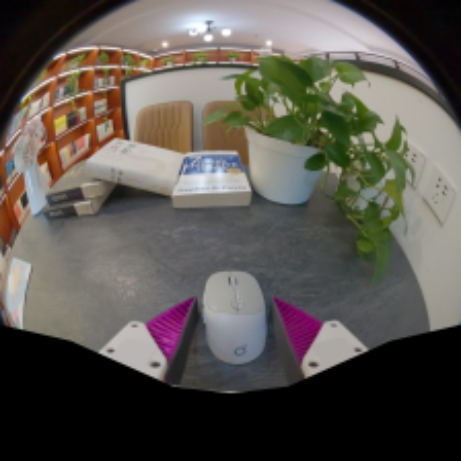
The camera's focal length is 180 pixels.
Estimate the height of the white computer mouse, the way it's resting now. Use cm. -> It stands 4.0 centimetres high.
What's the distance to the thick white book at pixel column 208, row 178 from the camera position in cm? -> I'd say 33.8 centimetres.
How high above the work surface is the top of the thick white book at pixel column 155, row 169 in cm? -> Its top is 10.4 centimetres up.
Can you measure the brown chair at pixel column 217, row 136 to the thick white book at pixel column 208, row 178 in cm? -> Approximately 59.4 centimetres.
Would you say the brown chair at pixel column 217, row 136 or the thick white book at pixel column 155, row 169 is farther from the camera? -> That's the brown chair.
